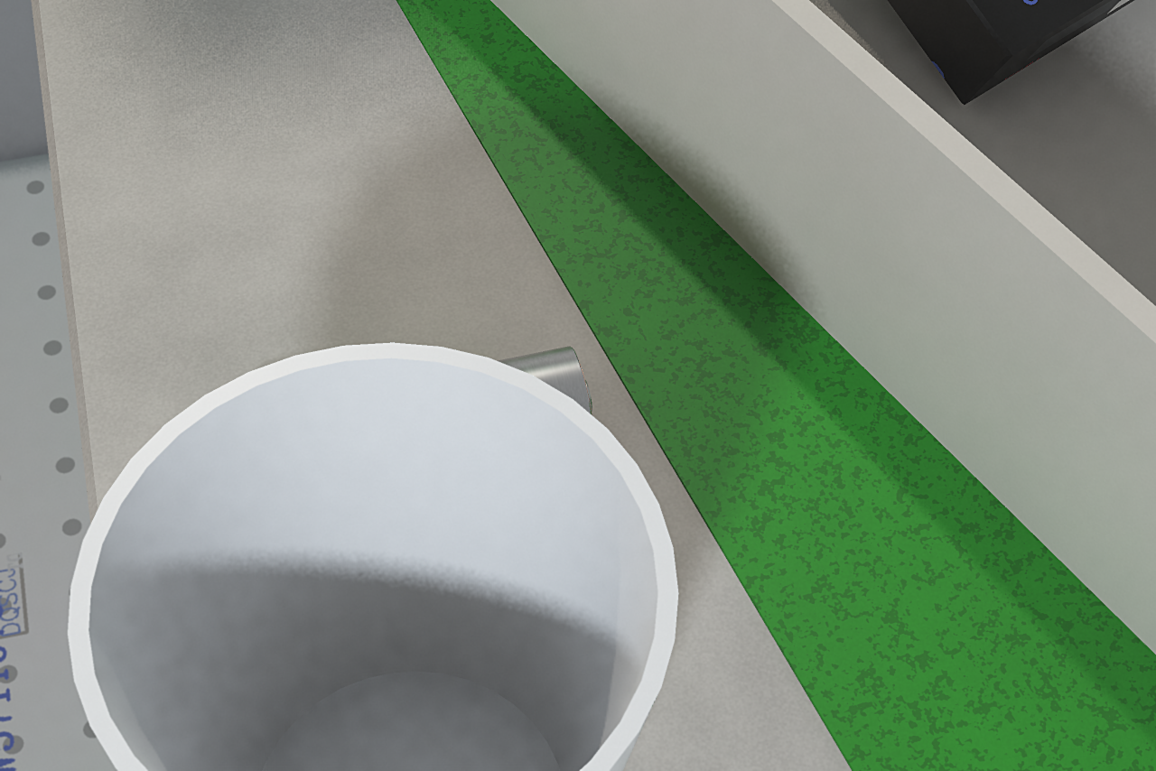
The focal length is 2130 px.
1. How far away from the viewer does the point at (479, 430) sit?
Somewhere near 34.5 cm.
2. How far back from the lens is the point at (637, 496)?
I'd estimate 32.2 cm.
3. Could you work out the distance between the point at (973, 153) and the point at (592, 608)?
I'd say 10.5 cm.
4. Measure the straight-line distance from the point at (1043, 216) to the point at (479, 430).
Somewhere around 10.5 cm.
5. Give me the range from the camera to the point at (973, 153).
Around 37.4 cm.
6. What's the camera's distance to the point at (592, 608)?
Its depth is about 35.0 cm.
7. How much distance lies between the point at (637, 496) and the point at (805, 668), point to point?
It comes to 9.3 cm.
